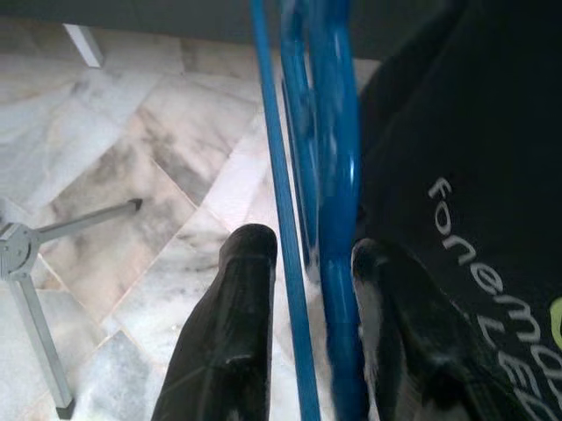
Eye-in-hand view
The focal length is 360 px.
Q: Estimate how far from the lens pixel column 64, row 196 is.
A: About 35.1 in
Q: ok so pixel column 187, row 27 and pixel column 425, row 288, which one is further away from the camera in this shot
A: Pixel column 187, row 27
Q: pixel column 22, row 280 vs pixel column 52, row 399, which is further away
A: Pixel column 52, row 399
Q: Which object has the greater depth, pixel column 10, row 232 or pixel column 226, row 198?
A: Pixel column 226, row 198
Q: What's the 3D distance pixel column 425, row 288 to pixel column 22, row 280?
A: About 24.9 in
